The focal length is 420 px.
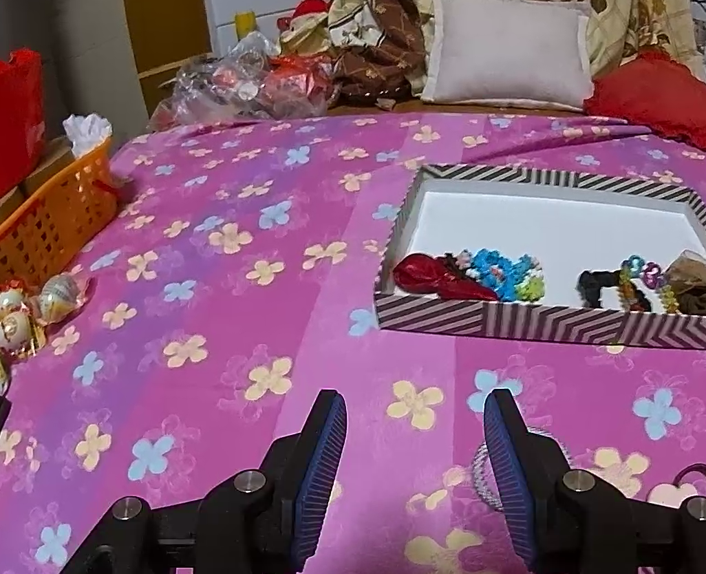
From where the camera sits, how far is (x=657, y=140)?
57.0cm

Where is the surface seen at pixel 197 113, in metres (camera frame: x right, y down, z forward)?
(-0.360, -0.381, 0.849)

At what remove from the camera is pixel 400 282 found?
1.121 ft

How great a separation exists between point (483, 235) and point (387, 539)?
11.51 inches

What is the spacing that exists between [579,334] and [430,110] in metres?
0.742

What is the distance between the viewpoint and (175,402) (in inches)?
11.55

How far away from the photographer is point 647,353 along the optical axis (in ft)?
0.837

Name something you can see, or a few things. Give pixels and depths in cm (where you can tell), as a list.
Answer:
- orange basket (38,222)
- silver band (482,477)
- striped box (554,322): 26.7 cm

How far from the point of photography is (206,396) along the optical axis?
0.966 feet

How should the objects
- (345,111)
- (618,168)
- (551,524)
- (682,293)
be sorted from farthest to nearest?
1. (345,111)
2. (618,168)
3. (682,293)
4. (551,524)

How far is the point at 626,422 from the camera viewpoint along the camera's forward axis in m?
0.218

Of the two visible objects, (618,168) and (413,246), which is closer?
(413,246)

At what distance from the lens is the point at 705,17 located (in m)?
0.699

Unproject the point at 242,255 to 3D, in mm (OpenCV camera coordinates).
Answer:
(-116, -32, 431)

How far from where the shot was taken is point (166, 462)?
25.4cm

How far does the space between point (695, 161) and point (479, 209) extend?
0.435 meters

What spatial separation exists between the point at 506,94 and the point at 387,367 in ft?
2.608

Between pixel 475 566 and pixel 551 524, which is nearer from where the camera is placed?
pixel 551 524
